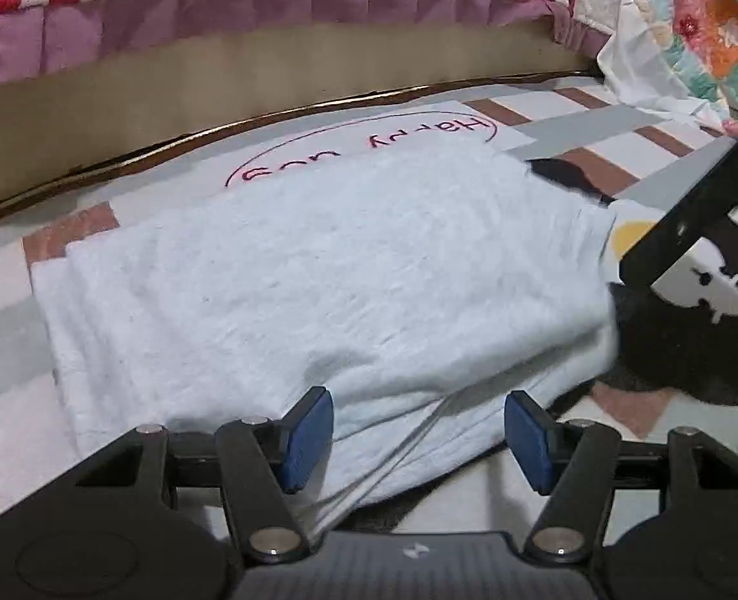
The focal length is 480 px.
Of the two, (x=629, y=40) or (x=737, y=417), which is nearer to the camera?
(x=737, y=417)

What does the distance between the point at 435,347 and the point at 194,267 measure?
0.097 m

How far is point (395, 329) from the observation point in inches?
6.85

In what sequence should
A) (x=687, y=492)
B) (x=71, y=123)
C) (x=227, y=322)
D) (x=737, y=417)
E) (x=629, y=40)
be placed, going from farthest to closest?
(x=629, y=40) → (x=71, y=123) → (x=737, y=417) → (x=227, y=322) → (x=687, y=492)

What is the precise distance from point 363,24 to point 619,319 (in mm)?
346

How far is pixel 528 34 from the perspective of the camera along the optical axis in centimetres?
54.0

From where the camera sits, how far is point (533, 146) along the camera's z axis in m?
0.416

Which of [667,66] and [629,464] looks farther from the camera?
[667,66]

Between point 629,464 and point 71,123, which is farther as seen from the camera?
point 71,123

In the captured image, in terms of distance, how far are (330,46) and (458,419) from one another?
14.38 inches

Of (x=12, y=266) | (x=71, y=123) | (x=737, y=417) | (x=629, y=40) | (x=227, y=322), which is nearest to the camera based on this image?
(x=227, y=322)

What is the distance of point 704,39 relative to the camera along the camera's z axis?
603mm

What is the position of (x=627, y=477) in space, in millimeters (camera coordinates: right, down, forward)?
(53, 38, 86)

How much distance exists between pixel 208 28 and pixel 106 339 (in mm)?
281

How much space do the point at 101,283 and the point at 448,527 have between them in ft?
0.517

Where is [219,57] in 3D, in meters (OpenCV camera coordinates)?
(-0.126, -0.195, 0.347)

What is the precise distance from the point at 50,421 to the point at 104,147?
9.51 inches

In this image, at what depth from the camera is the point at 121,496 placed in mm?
69

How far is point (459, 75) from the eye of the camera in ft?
1.715

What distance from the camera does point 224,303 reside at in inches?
6.90

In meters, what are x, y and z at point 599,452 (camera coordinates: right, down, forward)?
(0.045, 0.030, 0.084)

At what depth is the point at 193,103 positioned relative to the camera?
1.176ft

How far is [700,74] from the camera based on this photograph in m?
0.610
